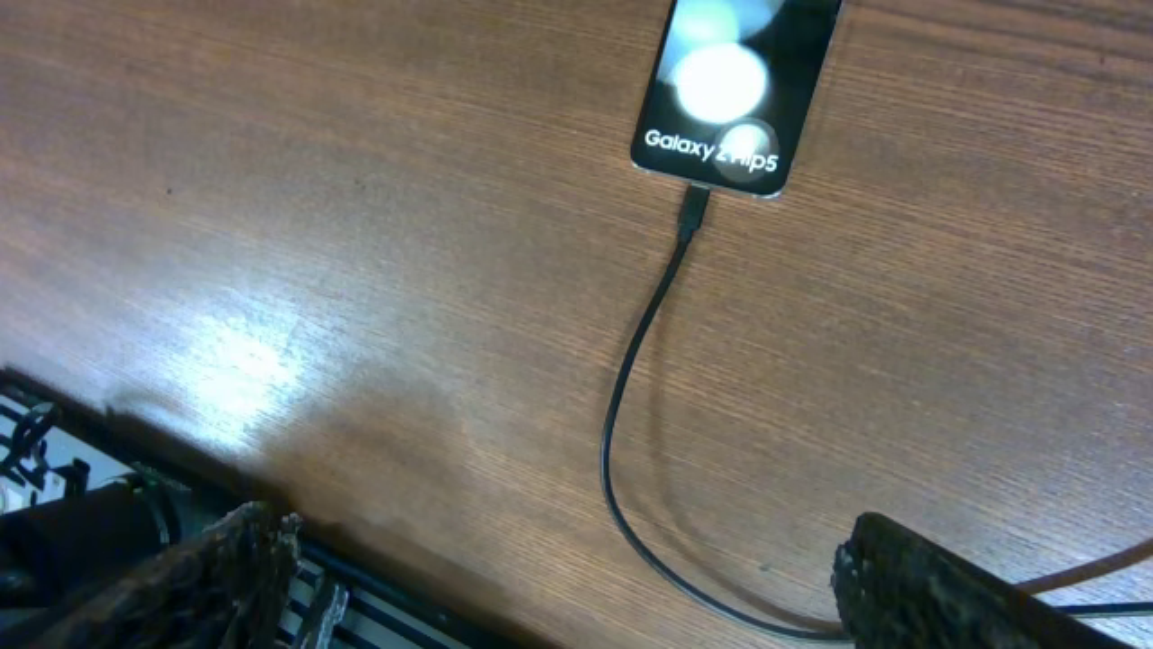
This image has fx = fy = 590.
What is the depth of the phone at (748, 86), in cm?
25.9
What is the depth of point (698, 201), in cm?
26.6
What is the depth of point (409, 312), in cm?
31.6
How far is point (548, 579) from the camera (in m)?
0.30
